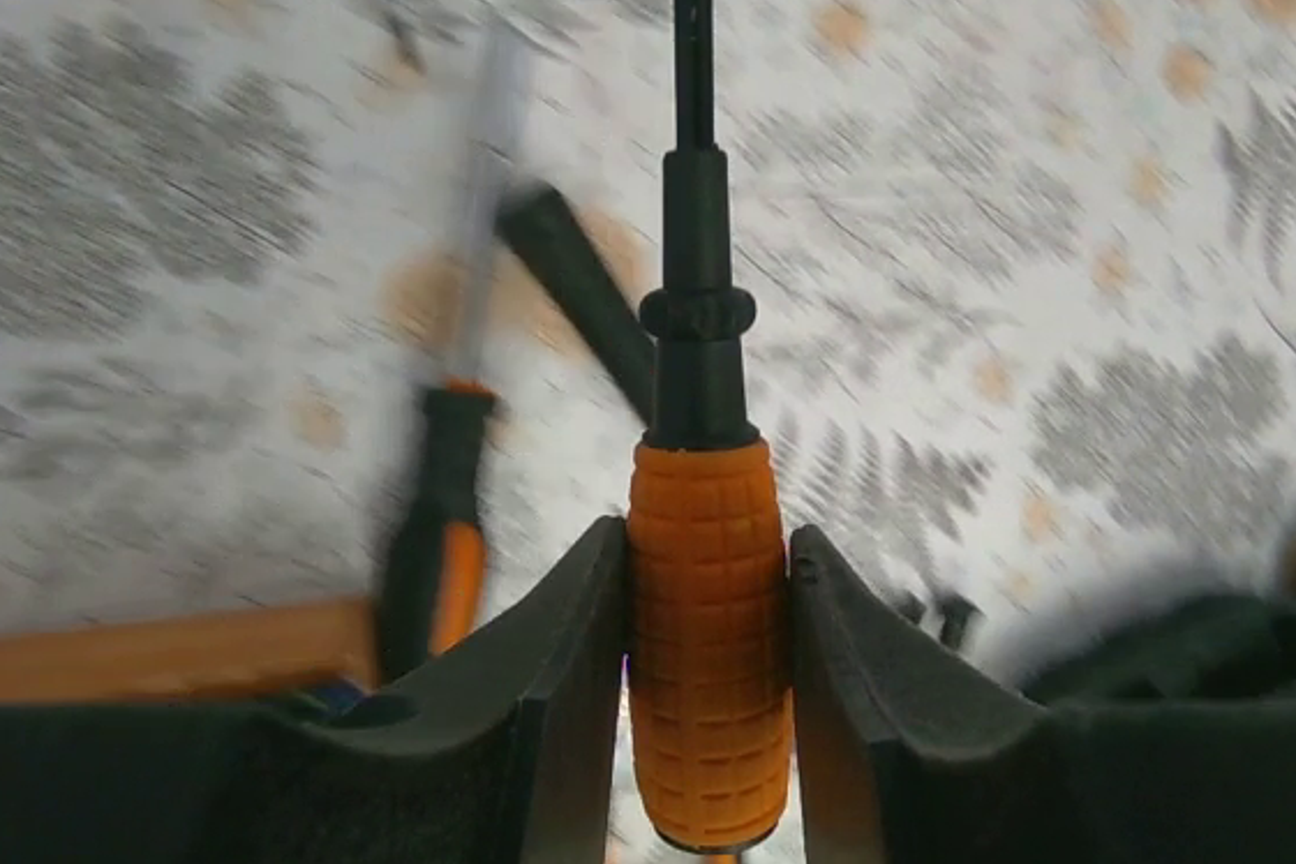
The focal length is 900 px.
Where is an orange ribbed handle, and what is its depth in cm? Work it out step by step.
Location: (710, 629)
Endpoints: (702, 451), (714, 850)
Size in the image = √((714 − 702)² + (850 − 451)²) = 399 px
True size ≈ 6.1 cm
Depth = focal length × true size ÷ size in the image = 900 × 6.1 ÷ 399 = 13.8 cm
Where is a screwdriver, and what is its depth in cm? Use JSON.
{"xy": [428, 601], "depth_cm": 25.4}
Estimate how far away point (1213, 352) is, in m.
0.354
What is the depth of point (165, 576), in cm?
25.9
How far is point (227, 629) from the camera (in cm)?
24.7
